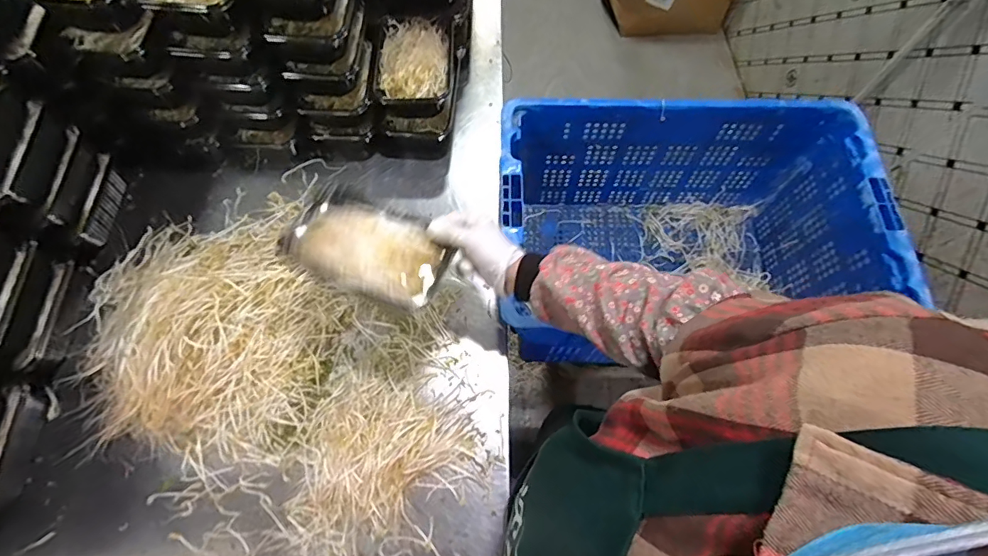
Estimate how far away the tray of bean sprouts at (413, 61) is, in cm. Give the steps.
Edges: (413, 16), (413, 117)
Real size ≈ 16.8 cm
Size in pixels = 117 - 16 = 101 px
Focal length ≈ 480 px
Distance = focal length × real size / size in pixels = 480 × 16.8 / 101 = 79.8 cm
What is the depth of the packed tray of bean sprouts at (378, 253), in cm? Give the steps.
Edges: (289, 227), (443, 274)
Real size ≈ 18.6 cm
Size in pixels = √((443 - 289)² + (274 - 227)²) = 161 px
Distance = focal length × real size / size in pixels = 480 × 18.6 / 161 = 55.5 cm
